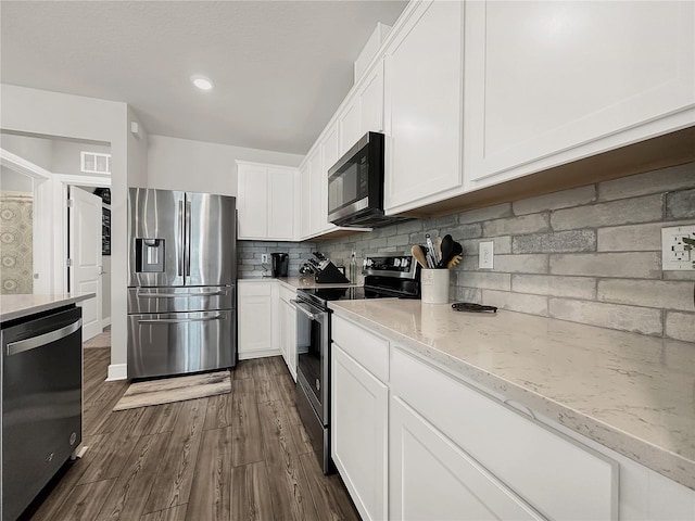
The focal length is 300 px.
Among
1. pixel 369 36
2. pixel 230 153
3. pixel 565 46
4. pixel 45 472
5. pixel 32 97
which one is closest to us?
pixel 565 46

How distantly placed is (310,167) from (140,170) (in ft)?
6.15

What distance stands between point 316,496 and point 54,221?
4428mm

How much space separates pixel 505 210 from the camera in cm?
126

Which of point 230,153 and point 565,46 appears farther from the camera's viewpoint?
point 230,153

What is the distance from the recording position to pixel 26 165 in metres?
3.29

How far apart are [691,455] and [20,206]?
18.2ft

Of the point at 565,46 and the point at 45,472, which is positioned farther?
the point at 45,472

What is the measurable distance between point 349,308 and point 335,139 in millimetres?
1489

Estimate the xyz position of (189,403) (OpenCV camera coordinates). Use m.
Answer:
(-1.25, 1.13, 2.36)

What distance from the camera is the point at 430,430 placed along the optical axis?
2.55ft

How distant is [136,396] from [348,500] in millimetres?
2060

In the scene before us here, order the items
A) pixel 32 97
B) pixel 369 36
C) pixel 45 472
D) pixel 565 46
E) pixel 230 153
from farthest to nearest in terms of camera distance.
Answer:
pixel 230 153, pixel 32 97, pixel 369 36, pixel 45 472, pixel 565 46

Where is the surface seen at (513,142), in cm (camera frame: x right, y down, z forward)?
(47, -34, 85)

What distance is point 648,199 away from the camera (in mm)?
813

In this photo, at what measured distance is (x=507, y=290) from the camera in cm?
124

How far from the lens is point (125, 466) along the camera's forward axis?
64.6 inches

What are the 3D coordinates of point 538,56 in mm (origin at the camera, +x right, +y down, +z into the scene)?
(492, -526, 768)

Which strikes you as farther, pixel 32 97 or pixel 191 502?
pixel 32 97

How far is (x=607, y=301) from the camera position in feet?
2.95

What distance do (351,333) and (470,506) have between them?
28.9 inches

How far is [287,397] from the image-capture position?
2.44 m

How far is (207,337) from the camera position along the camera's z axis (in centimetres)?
298
